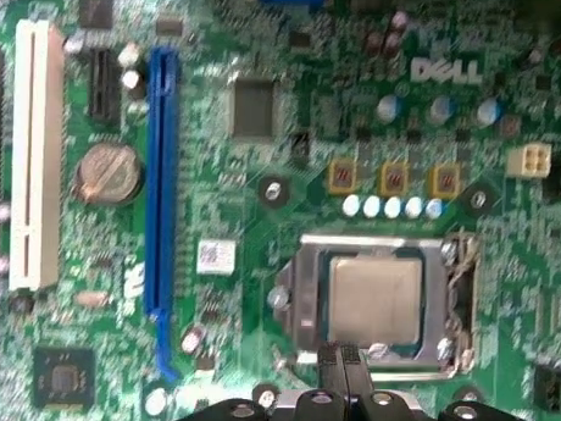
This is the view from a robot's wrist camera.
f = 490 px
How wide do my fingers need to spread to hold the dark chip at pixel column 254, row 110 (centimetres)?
1.5 centimetres
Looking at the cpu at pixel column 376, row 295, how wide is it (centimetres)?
3.3 centimetres
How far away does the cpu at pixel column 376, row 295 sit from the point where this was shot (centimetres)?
17.2 centimetres
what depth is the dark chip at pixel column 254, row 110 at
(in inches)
6.8 inches
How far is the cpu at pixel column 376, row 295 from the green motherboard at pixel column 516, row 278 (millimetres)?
55 millimetres
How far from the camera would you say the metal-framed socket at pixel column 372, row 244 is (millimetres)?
173 millimetres
